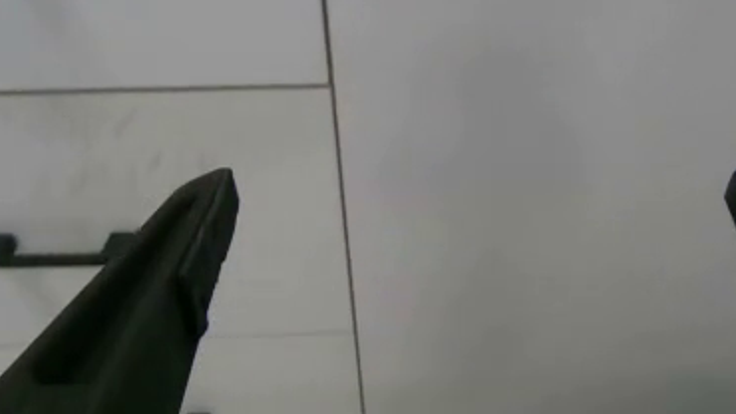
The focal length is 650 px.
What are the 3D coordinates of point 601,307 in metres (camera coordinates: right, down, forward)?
(0.184, 0.079, 0.494)

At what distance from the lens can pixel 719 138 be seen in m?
0.39

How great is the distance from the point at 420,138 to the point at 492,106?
47 mm

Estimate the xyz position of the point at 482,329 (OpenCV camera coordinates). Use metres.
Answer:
(0.091, 0.097, 0.508)

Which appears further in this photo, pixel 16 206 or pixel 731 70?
pixel 16 206

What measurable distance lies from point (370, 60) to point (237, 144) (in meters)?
0.10

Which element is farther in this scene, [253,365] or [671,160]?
[253,365]

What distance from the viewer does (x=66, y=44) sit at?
369 millimetres

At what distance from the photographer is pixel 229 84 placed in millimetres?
378

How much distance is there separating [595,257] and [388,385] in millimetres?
211

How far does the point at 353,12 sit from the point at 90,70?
149mm

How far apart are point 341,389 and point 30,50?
0.34 meters

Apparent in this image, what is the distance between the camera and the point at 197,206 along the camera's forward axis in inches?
4.68

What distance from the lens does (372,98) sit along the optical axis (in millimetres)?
380

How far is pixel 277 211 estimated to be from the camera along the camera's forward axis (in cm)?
43.7

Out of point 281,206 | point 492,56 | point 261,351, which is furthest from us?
point 261,351

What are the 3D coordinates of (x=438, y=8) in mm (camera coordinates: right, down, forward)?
(38, -104, 345)

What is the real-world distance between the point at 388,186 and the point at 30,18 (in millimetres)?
213

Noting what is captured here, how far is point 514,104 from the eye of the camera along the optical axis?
38.0 centimetres

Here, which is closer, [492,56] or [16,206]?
[492,56]

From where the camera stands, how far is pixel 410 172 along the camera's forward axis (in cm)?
41.2

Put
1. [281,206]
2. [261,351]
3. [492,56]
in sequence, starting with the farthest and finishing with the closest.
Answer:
[261,351] → [281,206] → [492,56]

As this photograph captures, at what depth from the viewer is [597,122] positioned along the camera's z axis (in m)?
0.39
